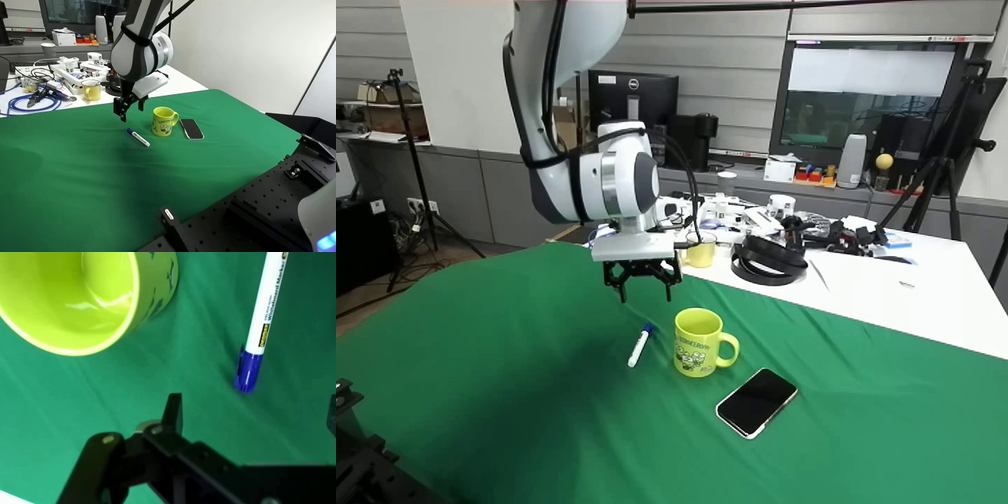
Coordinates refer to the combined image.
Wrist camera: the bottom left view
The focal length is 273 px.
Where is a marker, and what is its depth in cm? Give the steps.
Pixel: (266, 306)
Edges: (253, 311), (273, 316)
Size in the image = sqrt((273 - 253)**2 + (316 - 311)**2) = 21 px
Physical size ~ 1.5 cm
Depth = focal length * physical size / size in the image = 273 * 1.5 / 21 = 19.5 cm
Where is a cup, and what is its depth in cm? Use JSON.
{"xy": [156, 284], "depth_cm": 16.1}
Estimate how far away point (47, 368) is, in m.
0.269
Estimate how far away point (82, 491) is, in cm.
8.2
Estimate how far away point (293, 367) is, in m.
0.239
